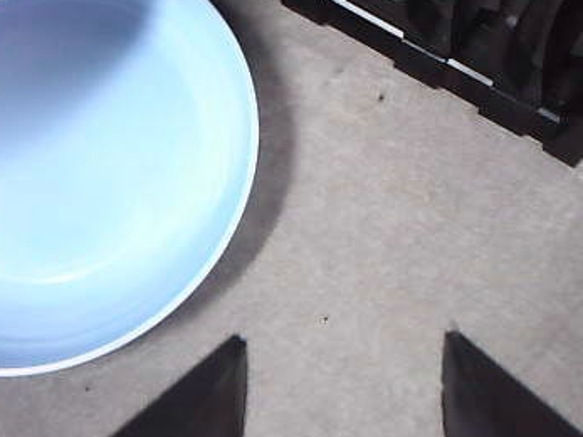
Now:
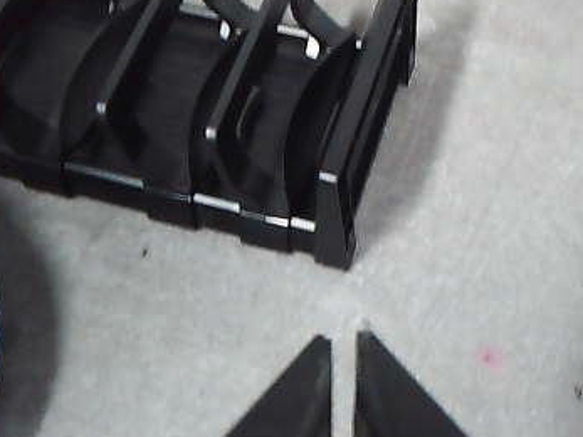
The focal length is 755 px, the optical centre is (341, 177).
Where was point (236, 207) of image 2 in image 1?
[489, 83]
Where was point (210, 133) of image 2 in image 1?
[512, 21]
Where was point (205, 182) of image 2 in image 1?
[466, 50]
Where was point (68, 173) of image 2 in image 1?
[329, 4]
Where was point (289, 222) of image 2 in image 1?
[537, 110]
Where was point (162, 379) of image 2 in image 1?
[383, 219]
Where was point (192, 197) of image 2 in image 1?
[447, 60]
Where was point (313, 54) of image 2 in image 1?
out of view
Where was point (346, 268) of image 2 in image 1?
[573, 163]
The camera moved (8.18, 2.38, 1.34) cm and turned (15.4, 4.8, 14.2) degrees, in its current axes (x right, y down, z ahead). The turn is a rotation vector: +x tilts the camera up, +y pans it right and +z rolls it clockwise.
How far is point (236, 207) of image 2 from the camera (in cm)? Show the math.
Match in image 1: (489, 83)
Lens distortion: small
Without the rotation = (489, 83) rotated by (-15.4, -4.8, -14.2) degrees = (422, 260)
Disparity in x = 422 − 236 = 186 px
Pixels from centre = 422 − 341 = 81 px
Depth = (focal length × move right − pixels from centre × move ahead) ÷ disparity = (755 × 8.18 − 81 × 1.34) ÷ 186 = (6175.9 − 108.54) ÷ 186 = 6067.36 ÷ 186 = 32.6 cm
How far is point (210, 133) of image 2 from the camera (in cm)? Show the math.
Match in image 1: (512, 21)
Lens distortion: small
Without the rotation = (512, 21) rotated by (-15.4, -4.8, -14.2) degrees = (426, 197)
Disparity in x = 426 − 210 = 216 px
Pixels from centre = 426 − 341 = 85 px
Depth = (focal length × move right − pixels from centre × move ahead) ÷ disparity = (755 × 8.18 − 85 × 1.34) ÷ 216 = (6175.9 − 113.9) ÷ 216 = 6062 ÷ 216 = 28.1 cm
